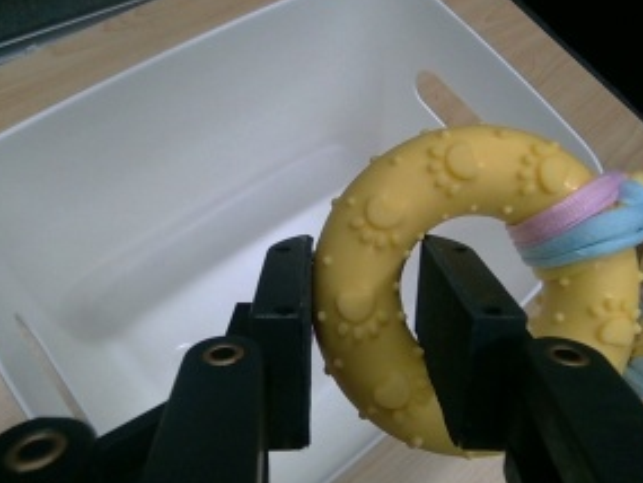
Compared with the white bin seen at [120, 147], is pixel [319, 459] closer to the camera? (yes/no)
no

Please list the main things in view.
Yellow ring toy, white bin, black gripper, wooden surface

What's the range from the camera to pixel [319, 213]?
about 14.2 inches

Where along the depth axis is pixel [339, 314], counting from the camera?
about 3.6 inches

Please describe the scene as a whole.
A black gripper holds a yellow ring with raised paw prints and small bumps, with pink and blue bands wrapped around one side. Behind it is a white plastic bin with slots in its sides, resting on a light wood-coloured surface.

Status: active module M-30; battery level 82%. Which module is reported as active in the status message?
M-30

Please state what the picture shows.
The picture shows a black gripper holding a yellow, paw-print-textured ring toy in front of a white bin.

